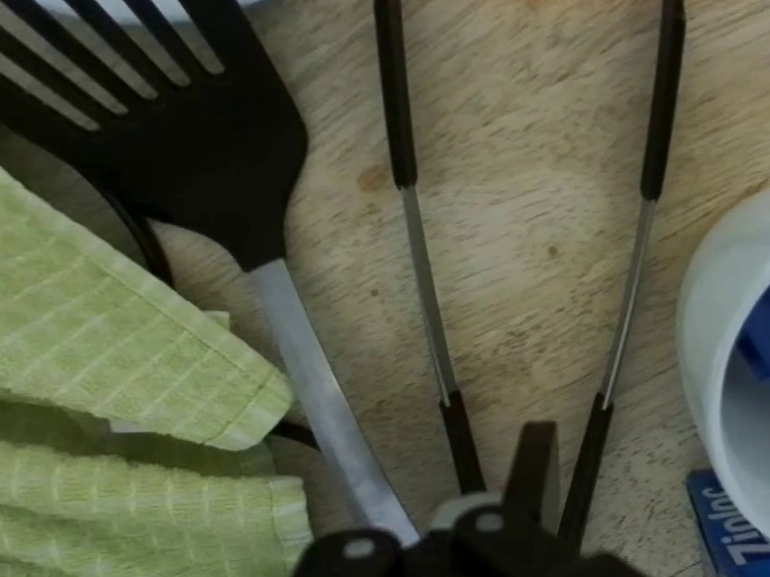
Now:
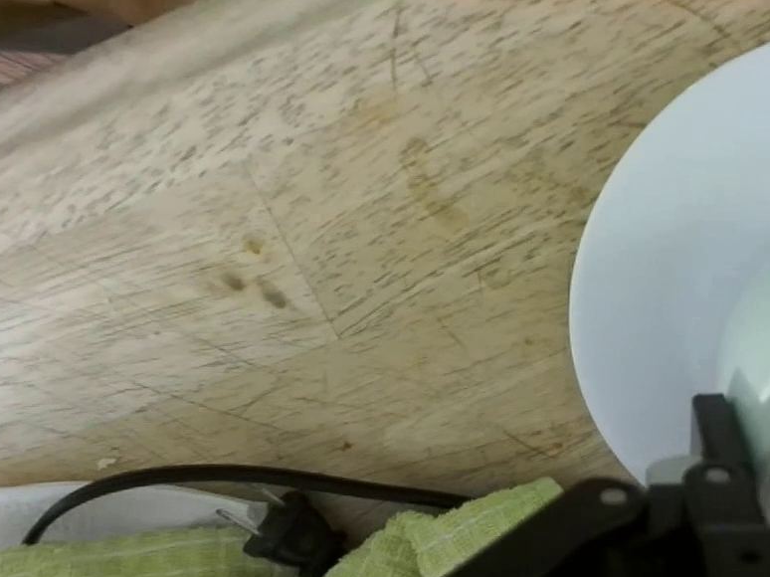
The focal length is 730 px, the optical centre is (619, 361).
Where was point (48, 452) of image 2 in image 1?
out of view
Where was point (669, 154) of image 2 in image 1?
out of view
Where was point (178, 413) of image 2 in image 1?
out of view
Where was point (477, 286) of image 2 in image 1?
out of view
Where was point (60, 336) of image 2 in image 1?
out of view
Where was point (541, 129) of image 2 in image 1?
out of view
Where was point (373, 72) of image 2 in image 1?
out of view
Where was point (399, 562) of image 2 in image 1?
out of view
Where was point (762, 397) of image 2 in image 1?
moved
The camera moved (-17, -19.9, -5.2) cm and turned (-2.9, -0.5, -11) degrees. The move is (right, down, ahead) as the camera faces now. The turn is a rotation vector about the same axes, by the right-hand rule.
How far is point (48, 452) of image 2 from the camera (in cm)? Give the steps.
In image 1: out of view, so can't triangulate
Depth ≈ 27.1 cm
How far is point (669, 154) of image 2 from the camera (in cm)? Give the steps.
In image 1: out of view, so can't triangulate
Depth ≈ 20.9 cm
